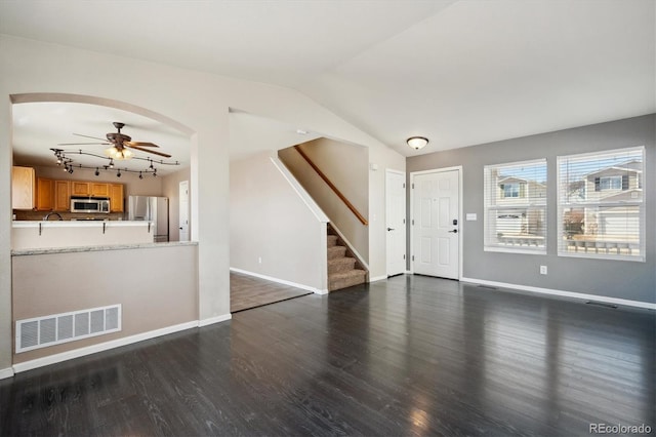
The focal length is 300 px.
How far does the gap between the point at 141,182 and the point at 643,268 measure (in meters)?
10.8

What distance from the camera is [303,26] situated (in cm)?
253

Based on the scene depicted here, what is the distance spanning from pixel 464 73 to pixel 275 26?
2132 mm

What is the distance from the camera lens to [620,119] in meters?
3.96

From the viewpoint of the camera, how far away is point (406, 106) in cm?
426

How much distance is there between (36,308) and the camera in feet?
8.09

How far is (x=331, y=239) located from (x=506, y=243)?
3.00 m

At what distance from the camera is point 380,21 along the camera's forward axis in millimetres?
2518

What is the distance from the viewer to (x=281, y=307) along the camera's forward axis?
3979 mm

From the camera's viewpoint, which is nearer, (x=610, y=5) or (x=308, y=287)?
(x=610, y=5)

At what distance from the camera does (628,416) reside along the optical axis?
5.79ft

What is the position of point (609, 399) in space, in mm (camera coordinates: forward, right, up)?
(1937, 1799, -1157)

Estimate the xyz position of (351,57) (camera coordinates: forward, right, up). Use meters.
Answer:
(3.16, 0.24, 1.67)

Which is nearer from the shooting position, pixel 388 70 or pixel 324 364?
pixel 324 364

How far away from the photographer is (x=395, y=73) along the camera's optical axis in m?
3.48

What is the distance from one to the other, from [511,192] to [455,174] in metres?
0.96

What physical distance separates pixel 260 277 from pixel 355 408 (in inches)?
165

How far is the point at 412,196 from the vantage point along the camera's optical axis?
6137mm

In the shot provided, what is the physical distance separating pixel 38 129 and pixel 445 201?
21.6 feet

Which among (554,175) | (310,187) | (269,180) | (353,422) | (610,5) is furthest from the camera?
(310,187)

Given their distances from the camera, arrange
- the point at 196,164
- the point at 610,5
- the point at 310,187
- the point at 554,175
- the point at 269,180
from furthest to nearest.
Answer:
the point at 310,187
the point at 269,180
the point at 554,175
the point at 196,164
the point at 610,5

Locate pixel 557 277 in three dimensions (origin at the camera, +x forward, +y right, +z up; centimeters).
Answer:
(445, 337, -87)

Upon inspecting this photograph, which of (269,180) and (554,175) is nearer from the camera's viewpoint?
(554,175)
